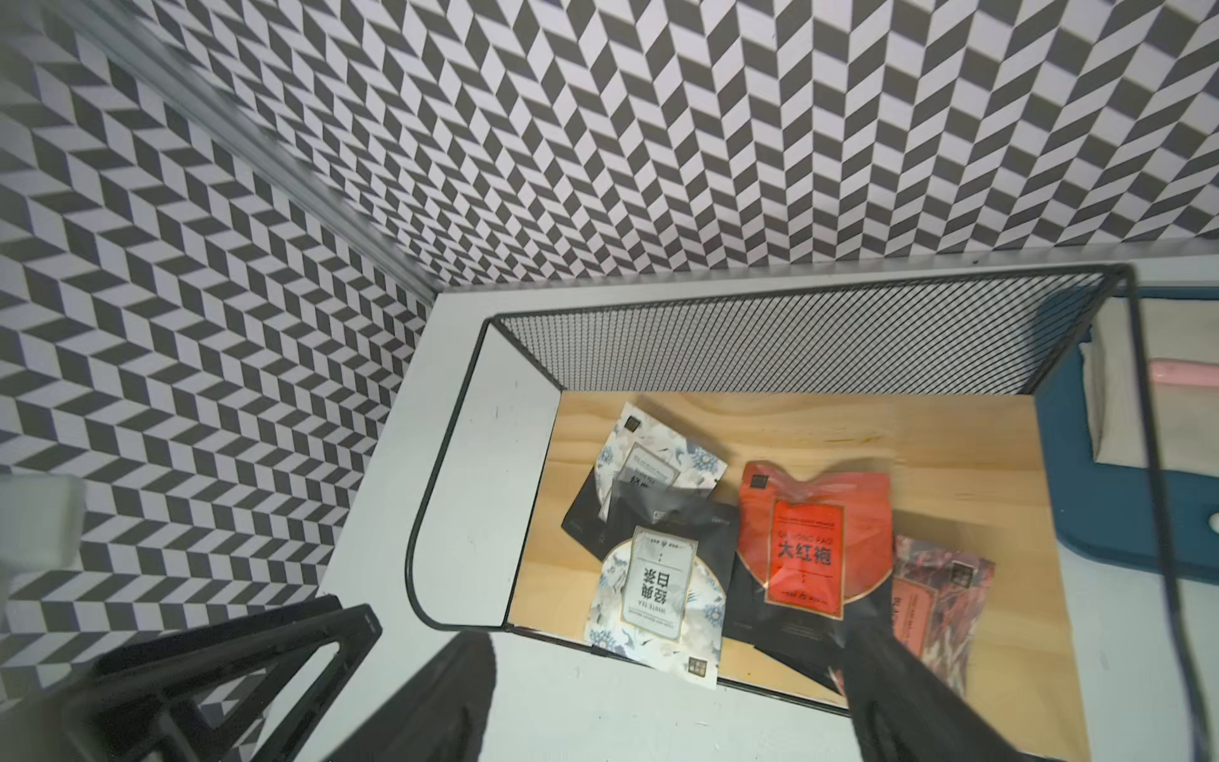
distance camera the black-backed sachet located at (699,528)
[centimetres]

About 24.1cm

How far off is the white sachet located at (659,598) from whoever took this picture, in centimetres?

About 23.6cm

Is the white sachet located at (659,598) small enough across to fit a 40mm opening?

No

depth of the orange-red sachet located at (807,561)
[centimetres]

About 21.6cm

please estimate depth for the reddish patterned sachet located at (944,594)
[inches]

About 7.6in

